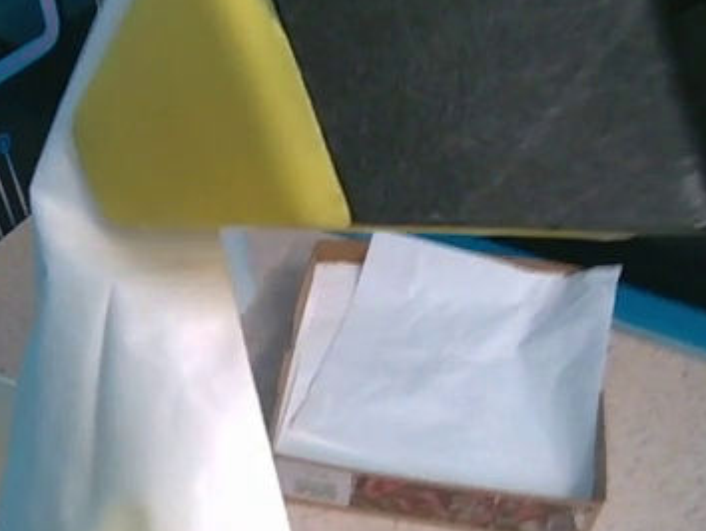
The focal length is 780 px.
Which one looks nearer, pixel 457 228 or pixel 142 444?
pixel 457 228

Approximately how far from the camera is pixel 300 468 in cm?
49.4

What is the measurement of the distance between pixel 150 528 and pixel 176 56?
0.182ft

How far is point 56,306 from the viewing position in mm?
99

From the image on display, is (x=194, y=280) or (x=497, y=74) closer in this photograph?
(x=497, y=74)

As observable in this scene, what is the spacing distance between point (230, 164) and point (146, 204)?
0.055ft

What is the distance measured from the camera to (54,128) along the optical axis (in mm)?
97

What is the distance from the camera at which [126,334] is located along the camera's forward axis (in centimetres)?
9.6

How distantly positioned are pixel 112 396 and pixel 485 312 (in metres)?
0.533

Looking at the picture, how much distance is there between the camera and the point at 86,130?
0.093 meters

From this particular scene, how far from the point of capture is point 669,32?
0.233 feet

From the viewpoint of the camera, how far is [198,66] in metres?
0.076

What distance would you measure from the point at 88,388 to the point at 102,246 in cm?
1.9

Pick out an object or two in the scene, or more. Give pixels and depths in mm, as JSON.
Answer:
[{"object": "white paper", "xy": [447, 374], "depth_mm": 576}, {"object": "white napkin", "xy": [158, 494], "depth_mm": 92}]

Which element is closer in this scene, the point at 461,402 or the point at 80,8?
the point at 461,402

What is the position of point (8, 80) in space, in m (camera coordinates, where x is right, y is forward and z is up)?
(-0.307, 0.670, 0.166)

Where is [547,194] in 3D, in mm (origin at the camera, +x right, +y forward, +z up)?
(17, 72, 6)

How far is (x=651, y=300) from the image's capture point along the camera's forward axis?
700 millimetres
